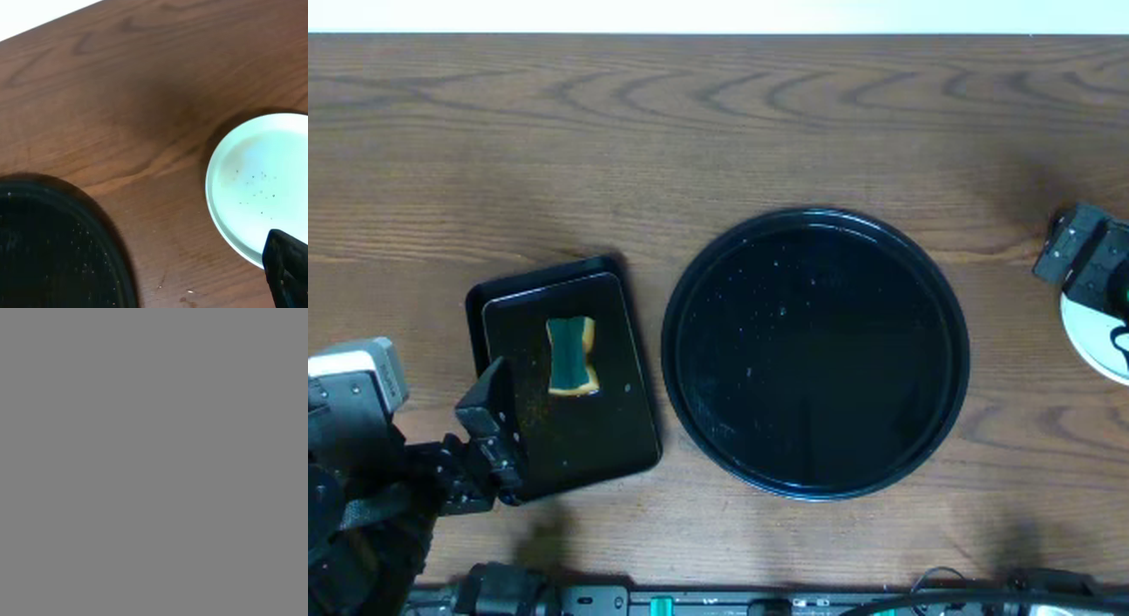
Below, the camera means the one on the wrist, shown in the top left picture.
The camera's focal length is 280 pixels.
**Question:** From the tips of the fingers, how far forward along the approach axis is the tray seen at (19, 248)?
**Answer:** 21.8 centimeters

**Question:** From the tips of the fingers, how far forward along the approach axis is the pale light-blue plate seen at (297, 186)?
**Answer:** 21.9 centimeters

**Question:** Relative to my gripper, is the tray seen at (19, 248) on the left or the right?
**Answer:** left

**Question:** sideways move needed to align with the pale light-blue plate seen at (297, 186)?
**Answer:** right by 21.2 centimeters

